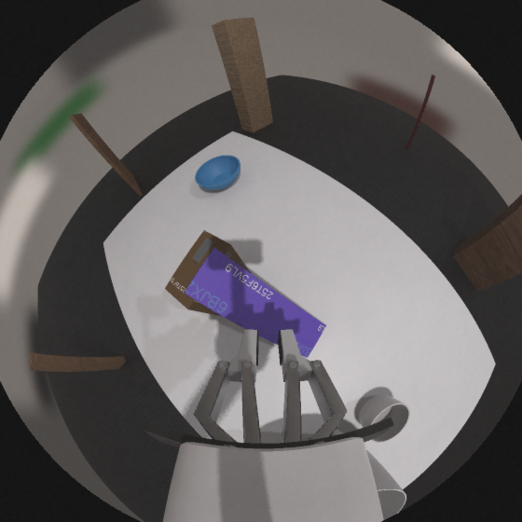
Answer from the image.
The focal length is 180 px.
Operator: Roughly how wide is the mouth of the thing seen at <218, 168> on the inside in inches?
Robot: Approx. 4 inches.
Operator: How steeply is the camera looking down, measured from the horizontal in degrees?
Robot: Approx. 68°.
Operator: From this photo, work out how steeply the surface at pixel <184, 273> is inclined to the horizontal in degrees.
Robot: Approx. 0°.
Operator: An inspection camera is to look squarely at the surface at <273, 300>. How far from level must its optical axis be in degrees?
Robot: Approx. 52°.
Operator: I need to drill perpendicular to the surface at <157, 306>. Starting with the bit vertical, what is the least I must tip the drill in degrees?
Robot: Approx. 0°.
